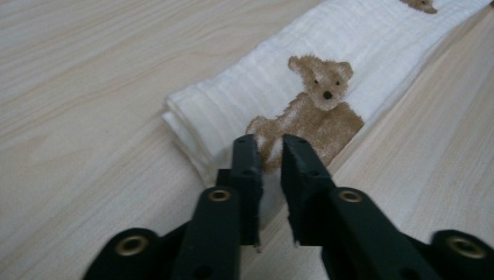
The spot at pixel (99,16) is zero centimetres above the table.
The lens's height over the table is twelve centimetres.
